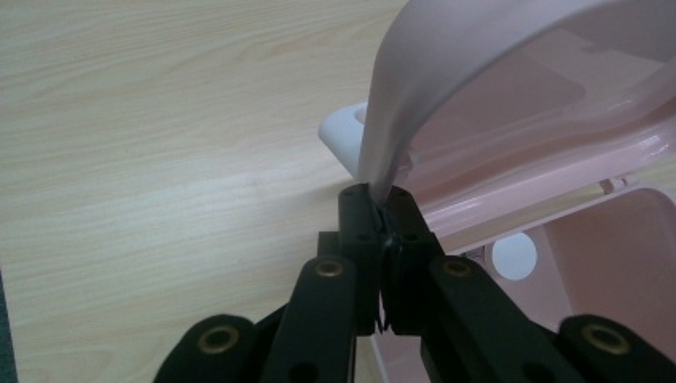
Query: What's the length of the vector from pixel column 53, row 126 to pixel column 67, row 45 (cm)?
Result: 7.5 centimetres
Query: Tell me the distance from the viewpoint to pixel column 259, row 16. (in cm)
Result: 33.1 centimetres
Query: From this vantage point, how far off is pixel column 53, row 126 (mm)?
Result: 298 millimetres
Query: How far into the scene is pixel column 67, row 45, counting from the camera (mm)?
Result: 306 millimetres
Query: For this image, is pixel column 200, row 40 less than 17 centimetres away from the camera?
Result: no
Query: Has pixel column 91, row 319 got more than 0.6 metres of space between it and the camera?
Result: no
